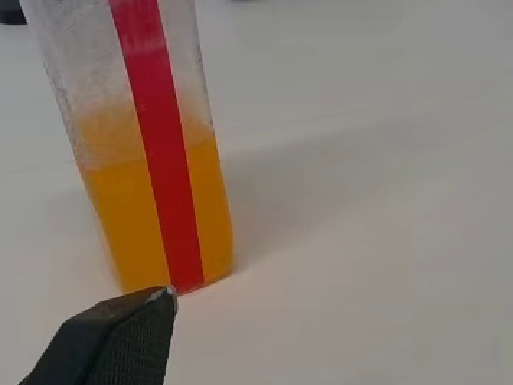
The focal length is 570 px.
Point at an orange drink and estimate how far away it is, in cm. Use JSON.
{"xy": [153, 202], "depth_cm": 18.9}
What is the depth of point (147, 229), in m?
0.193
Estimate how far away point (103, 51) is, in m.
0.162
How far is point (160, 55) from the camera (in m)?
0.167
